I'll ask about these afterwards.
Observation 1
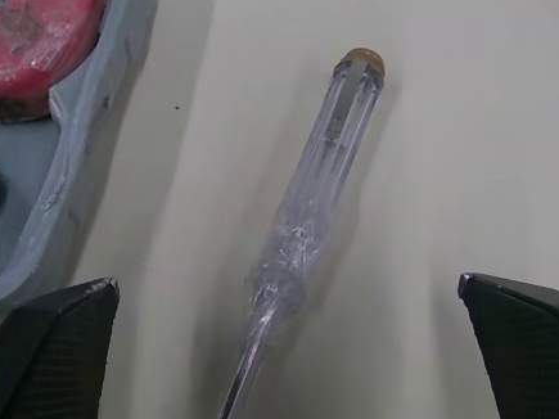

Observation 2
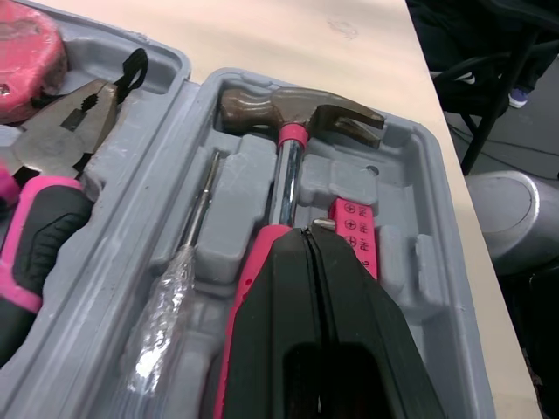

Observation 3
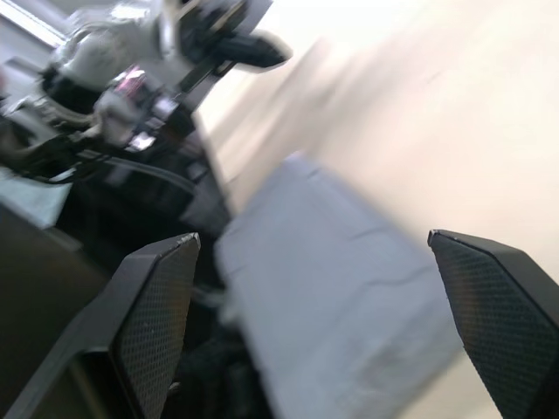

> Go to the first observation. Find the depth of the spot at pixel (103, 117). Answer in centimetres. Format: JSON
{"answer_cm": 13.2}
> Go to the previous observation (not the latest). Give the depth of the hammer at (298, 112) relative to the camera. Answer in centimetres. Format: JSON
{"answer_cm": 16.0}
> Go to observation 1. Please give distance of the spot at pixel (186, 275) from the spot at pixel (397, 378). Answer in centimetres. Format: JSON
{"answer_cm": 5.4}
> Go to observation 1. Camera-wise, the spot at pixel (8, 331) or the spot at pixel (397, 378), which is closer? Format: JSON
{"answer": "spot at pixel (8, 331)"}
